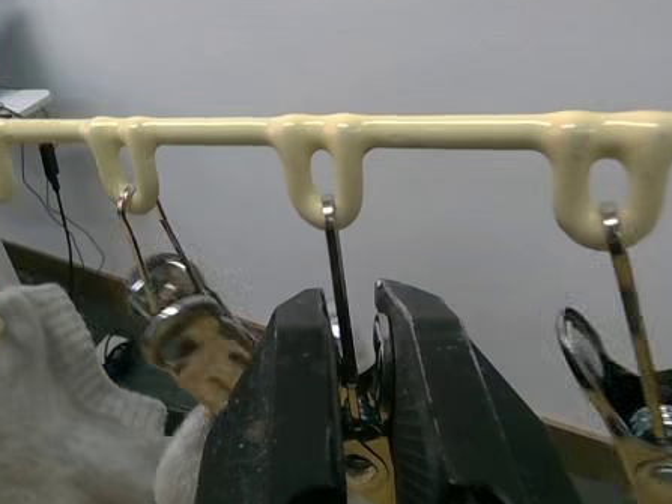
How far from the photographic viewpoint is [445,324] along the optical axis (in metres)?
0.083

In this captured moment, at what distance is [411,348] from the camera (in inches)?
3.13

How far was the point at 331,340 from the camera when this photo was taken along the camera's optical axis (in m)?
0.079

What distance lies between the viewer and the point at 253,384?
2.89 inches

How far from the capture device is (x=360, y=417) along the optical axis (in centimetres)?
9.4

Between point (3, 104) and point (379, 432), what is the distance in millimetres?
1121

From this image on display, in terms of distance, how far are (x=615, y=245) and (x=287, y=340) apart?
70 millimetres

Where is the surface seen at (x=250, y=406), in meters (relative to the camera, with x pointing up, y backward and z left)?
(-0.018, -0.070, 0.010)

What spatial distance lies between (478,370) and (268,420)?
1.07 inches

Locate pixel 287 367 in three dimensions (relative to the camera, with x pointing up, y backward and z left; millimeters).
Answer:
(-14, -73, 6)

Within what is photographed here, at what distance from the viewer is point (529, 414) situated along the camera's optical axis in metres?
0.071

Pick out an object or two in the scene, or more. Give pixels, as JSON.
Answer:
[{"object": "clip", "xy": [366, 461]}]

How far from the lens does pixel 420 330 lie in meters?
0.081

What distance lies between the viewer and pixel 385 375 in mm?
89
